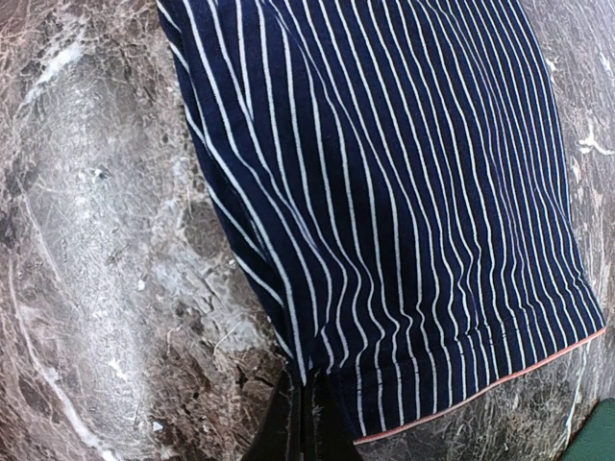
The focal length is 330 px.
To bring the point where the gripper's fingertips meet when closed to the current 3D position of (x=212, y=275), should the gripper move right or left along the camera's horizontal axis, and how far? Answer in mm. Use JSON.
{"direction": "left", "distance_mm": 25}

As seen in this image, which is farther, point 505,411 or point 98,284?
point 505,411

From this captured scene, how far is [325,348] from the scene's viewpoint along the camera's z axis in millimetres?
96

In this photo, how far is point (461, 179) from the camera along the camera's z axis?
0.362 ft

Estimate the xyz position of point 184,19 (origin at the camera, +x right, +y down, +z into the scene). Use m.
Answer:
(-0.038, -0.070, 0.089)

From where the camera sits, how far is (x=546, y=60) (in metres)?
0.143

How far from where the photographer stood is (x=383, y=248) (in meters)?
0.101

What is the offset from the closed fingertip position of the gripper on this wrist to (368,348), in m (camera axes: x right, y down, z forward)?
(0.022, -0.014, 0.007)

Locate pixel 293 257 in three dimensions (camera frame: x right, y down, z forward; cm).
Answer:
(-0.1, 0.8, 9.4)

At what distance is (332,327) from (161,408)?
6.1 cm

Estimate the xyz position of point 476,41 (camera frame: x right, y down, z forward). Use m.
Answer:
(0.080, -0.085, 0.117)

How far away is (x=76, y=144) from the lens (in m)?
0.083

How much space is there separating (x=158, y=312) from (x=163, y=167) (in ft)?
0.140

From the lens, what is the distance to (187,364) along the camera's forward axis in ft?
0.297

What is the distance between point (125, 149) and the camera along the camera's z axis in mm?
87

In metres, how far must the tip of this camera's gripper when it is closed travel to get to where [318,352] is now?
0.016

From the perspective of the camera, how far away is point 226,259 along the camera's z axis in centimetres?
9.4

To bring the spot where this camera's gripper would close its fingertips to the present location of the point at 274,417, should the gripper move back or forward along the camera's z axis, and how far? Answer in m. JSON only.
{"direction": "back", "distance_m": 0.028}

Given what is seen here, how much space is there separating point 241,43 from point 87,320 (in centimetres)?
9.8

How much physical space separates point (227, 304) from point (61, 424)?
75 mm

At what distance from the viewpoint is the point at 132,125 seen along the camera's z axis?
87mm

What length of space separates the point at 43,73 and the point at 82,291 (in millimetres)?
74

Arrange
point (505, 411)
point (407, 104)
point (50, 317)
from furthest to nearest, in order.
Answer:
point (505, 411) > point (407, 104) > point (50, 317)

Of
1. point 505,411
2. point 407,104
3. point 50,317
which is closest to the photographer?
point 50,317

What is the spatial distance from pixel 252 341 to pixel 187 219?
0.135ft

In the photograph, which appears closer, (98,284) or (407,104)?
(98,284)

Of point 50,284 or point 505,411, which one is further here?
point 505,411
